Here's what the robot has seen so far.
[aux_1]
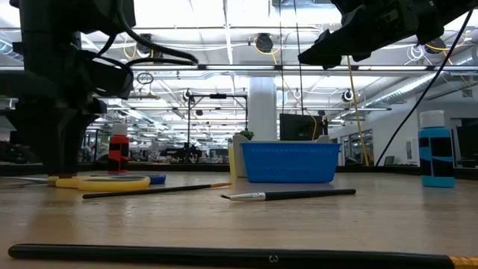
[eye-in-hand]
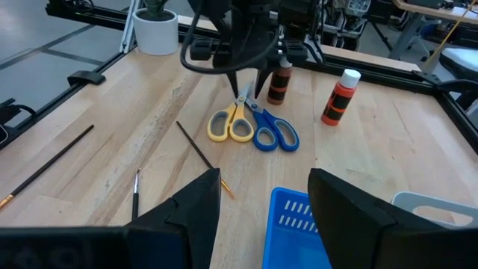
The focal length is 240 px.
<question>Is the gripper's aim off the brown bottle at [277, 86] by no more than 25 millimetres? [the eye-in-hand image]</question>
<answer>no</answer>
